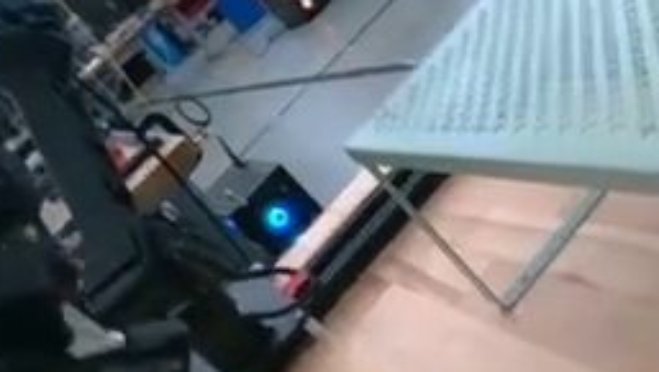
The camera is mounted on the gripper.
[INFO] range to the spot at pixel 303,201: 103 inches.
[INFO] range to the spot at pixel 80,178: 26 inches.
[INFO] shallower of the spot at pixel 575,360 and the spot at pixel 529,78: The spot at pixel 529,78.
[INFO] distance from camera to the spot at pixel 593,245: 20 inches.
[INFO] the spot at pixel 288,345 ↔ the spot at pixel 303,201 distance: 75 inches.
